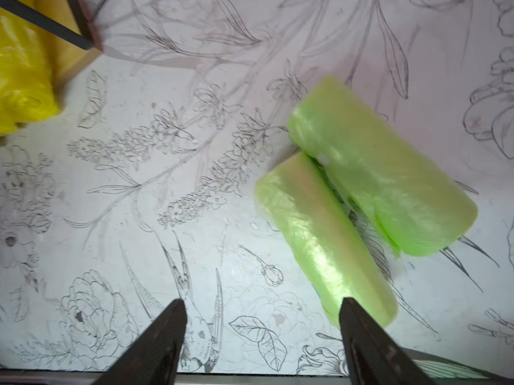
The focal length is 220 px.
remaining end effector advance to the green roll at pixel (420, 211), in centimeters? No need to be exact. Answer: 6
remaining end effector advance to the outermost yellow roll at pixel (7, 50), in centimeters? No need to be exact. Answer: 18
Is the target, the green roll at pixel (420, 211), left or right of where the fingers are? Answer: right
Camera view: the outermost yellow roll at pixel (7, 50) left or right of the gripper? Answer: left
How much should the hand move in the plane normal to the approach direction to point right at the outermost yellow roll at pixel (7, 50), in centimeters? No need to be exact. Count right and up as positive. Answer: (-25, 11)
